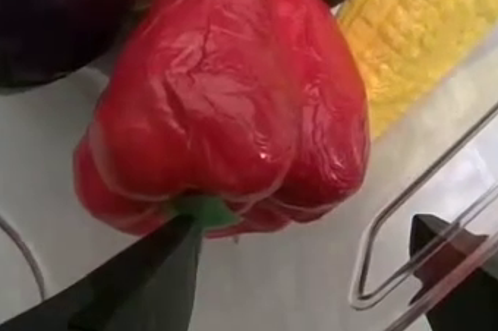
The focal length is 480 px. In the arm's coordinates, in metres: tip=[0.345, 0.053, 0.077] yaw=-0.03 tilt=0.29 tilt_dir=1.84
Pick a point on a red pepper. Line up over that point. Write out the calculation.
Red pepper: pixel (227, 97)
Where the gripper would land: (303, 230)
Offset right in the image ≈ -0.016 m
Offset up in the image ≈ 0.032 m
Image right, in the arm's axes = (cos(yaw), sin(yaw)) = (cos(-0.03), sin(-0.03)) = (1.000, -0.030)
Image up, in the arm's axes = (-sin(yaw), cos(yaw)) = (0.030, 1.000)
Move = offset right * image right + offset up * image up = -0.016 * (1.000, -0.030) + 0.032 * (0.030, 1.000) = (-0.015, 0.032) m
Goal = tip + move = (0.345, 0.053) + (-0.015, 0.032) = (0.330, 0.085) m
Length of the move = sqrt((-0.015)^2 + 0.032^2) = 0.035 m
Lined up to begin with (within 0.02 m)? 0.035 >= 0.02, so no
